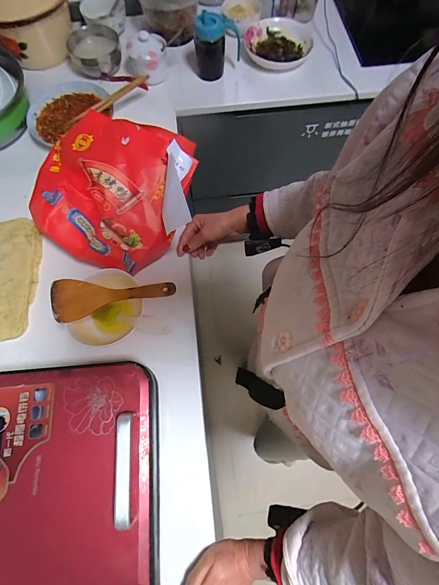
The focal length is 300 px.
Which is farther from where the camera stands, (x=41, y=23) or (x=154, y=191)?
(x=41, y=23)

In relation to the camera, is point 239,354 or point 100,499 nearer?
point 100,499

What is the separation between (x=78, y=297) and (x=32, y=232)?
0.730 ft

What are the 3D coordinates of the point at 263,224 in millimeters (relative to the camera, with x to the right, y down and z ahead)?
(81, -126, 546)

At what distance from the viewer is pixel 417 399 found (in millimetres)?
180

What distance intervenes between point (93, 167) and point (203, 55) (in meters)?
0.45

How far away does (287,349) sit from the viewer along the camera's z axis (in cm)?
26.6

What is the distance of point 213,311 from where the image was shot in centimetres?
141.0

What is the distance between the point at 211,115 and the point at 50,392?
2.392 ft

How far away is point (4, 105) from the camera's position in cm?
63.9

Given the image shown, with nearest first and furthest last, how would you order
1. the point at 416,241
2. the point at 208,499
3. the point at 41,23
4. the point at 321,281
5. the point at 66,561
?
the point at 416,241, the point at 321,281, the point at 66,561, the point at 208,499, the point at 41,23

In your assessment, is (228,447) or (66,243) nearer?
(66,243)

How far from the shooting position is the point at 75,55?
730mm

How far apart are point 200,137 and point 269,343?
71.3 centimetres

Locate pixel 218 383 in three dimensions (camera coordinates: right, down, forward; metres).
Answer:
(-0.003, 0.419, 1.360)

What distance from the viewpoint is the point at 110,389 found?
1.429 feet

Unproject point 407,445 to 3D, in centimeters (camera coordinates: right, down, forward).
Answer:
(12.0, 9.8, 18.9)

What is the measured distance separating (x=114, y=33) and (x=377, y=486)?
1.08 m

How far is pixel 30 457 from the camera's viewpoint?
0.41m

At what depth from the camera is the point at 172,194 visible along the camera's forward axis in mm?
485

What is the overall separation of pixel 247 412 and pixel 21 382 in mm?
1069

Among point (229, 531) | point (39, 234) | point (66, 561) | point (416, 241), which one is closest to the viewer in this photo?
point (416, 241)

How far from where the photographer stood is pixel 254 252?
0.58 metres
